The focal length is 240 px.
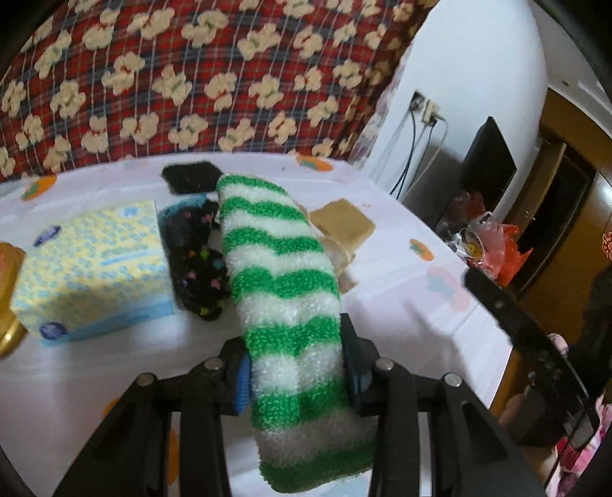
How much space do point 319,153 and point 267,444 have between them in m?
0.60

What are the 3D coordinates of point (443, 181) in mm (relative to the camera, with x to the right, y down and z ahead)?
(685, -380, 909)

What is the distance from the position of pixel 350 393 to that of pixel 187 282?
0.420ft

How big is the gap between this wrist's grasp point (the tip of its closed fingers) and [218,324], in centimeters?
7.1

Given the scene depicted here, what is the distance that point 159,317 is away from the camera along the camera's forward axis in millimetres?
147

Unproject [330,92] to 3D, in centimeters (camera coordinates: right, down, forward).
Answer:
(7.3, -38.9, 43.2)

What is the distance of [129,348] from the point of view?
12.5cm

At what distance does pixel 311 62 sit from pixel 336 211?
0.37m

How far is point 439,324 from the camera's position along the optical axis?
22.9cm

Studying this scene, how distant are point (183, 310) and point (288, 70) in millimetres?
462

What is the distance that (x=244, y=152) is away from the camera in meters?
0.46

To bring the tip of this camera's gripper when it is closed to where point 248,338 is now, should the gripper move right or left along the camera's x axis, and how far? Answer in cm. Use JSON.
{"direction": "left", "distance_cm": 2.1}

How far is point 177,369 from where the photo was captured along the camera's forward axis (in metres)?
0.13

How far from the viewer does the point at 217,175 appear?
314mm

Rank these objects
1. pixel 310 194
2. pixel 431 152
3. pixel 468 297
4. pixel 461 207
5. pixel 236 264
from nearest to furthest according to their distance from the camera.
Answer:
pixel 236 264
pixel 468 297
pixel 310 194
pixel 431 152
pixel 461 207

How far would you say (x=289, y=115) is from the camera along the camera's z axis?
1.456 ft

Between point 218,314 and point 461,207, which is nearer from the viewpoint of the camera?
point 218,314

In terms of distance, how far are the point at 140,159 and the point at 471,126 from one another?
1252mm

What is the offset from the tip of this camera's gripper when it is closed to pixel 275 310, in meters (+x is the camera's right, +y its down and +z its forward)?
(-0.010, -0.013, -0.028)

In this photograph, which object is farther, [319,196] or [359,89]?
[359,89]

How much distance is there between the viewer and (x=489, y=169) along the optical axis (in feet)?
2.29

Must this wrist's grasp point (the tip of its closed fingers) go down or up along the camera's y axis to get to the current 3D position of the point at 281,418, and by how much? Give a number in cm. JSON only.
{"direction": "down", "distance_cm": 2.4}

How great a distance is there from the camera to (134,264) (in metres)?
0.12

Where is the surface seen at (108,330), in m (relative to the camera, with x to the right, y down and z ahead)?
(-0.139, 0.050, 0.123)

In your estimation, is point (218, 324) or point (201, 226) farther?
point (201, 226)

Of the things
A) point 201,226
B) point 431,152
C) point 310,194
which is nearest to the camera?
point 201,226
